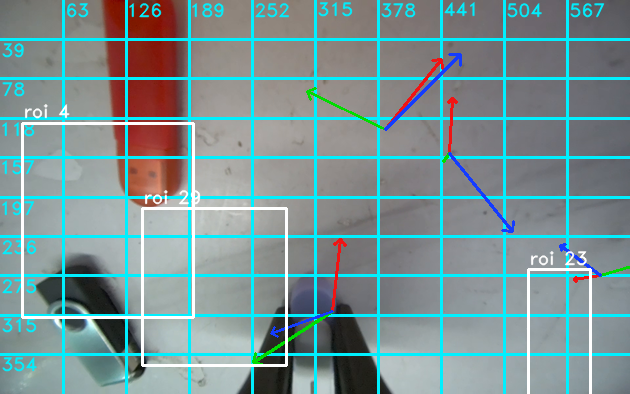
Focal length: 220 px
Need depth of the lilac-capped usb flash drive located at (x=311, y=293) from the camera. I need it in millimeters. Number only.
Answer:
84
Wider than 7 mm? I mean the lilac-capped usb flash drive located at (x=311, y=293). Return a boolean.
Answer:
true
